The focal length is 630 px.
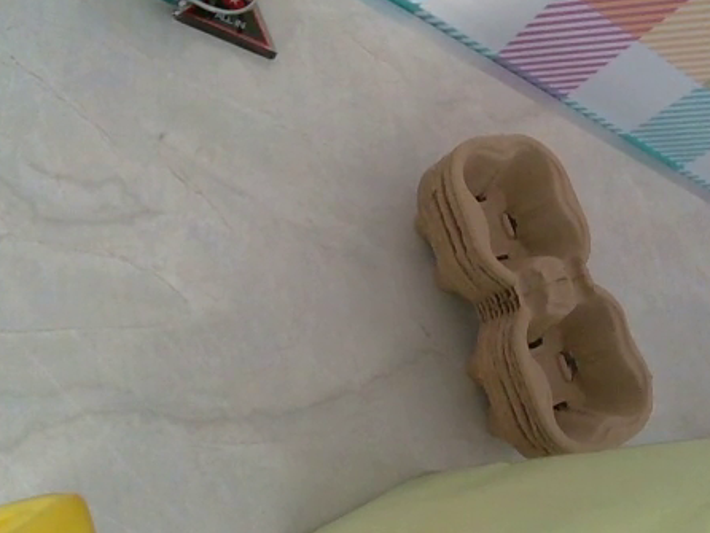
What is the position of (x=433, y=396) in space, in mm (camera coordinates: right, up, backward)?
(54, -88, -417)

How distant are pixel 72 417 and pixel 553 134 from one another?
17.88 inches

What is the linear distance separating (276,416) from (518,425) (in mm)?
145

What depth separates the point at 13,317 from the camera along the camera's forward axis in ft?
1.056

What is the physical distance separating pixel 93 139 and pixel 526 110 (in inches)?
14.37

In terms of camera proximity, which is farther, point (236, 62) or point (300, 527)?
point (236, 62)

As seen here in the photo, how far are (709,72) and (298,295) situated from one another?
0.442 meters

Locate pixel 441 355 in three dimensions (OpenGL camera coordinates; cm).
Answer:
(6.1, -6.2, -43.1)

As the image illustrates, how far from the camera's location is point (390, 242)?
1.455 feet

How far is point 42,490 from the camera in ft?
0.991

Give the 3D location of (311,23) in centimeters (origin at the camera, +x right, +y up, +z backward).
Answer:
(-3.2, 18.1, -47.7)

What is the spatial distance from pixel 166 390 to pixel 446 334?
19.4 centimetres

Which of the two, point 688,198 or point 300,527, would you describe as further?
point 688,198

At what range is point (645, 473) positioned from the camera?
0.229 metres

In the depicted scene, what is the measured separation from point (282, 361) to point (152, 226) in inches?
4.28

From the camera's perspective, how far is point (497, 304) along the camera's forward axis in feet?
1.283

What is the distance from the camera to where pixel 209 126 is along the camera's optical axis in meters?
0.408

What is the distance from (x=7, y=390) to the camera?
0.310 metres

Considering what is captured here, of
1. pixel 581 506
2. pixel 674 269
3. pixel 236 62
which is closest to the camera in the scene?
pixel 581 506

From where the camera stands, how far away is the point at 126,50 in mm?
400

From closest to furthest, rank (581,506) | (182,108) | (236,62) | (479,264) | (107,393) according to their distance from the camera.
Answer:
(581,506), (107,393), (479,264), (182,108), (236,62)

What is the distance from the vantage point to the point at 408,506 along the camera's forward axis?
1.050 ft
